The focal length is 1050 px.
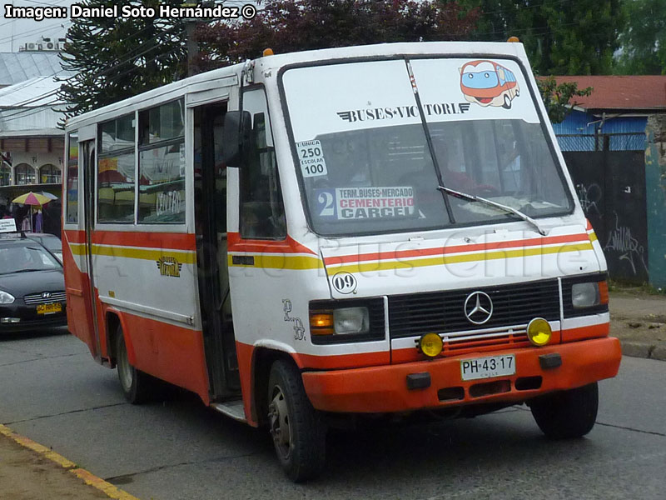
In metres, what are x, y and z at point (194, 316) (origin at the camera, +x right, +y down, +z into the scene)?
(-0.99, 0.47, 7.52)

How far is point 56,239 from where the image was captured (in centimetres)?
1988

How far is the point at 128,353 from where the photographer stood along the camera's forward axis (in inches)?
367

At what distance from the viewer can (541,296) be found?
6074 millimetres

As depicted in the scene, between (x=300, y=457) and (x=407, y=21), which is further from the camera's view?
(x=407, y=21)

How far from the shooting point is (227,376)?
7.55 m

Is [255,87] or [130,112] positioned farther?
[130,112]

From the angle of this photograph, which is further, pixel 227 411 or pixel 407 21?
pixel 407 21

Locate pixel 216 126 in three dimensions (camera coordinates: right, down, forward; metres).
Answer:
(-0.84, -0.89, 7.54)

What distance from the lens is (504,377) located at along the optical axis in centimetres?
592

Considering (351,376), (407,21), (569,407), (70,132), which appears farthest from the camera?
(407,21)

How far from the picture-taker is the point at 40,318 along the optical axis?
1589 centimetres

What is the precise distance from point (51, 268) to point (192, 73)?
7.55 meters

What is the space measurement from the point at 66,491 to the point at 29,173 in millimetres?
57889

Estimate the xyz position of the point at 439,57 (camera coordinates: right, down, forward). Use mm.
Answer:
(685, -1229, 6746)

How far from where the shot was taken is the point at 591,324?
621cm

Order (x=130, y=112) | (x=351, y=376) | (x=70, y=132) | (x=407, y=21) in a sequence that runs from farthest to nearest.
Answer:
(x=407, y=21) > (x=70, y=132) > (x=130, y=112) > (x=351, y=376)

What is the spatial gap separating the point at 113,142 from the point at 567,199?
14.9ft

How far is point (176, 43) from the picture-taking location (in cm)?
3195

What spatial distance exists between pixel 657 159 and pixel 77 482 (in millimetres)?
11205

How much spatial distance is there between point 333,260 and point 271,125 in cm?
101

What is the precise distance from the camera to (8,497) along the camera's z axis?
6145 mm

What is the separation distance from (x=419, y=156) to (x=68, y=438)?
12.3 feet
